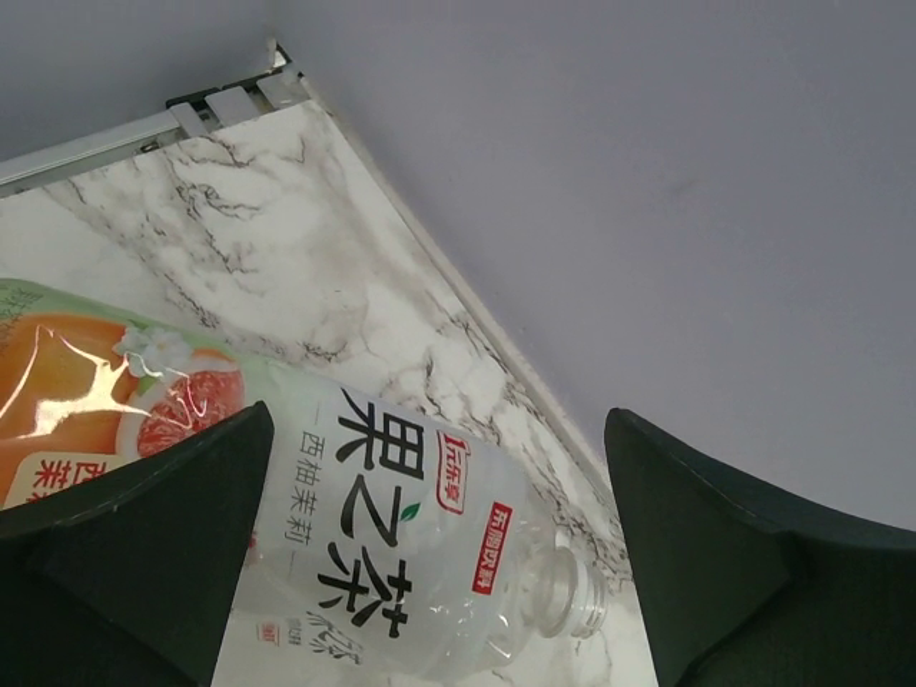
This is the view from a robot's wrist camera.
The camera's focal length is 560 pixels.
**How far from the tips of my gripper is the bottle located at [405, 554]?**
Estimated at 0.040 m.

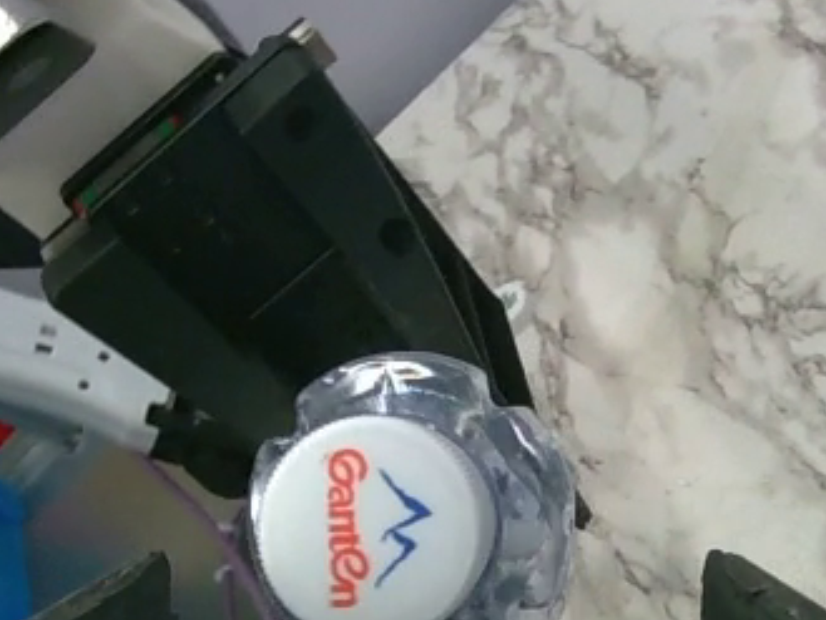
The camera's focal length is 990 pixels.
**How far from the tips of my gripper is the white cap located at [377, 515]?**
Estimated at 0.021 m.

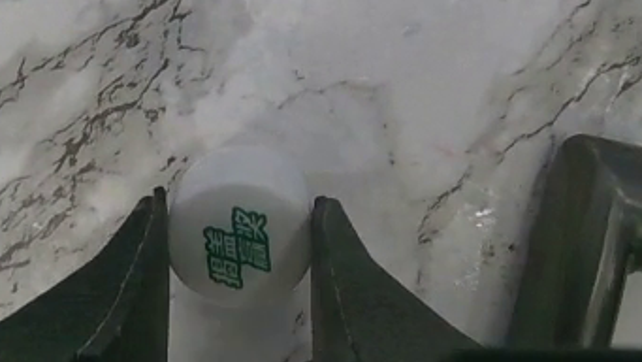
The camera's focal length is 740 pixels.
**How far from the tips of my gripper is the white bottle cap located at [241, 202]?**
Estimated at 0.006 m.

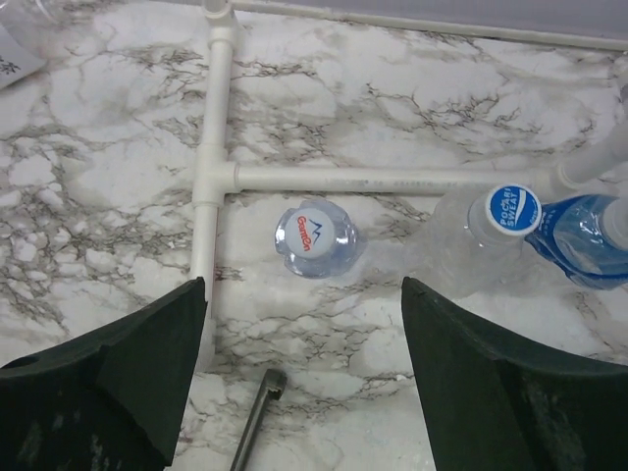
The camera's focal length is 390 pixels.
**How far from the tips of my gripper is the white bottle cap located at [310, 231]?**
Estimated at 0.086 m.

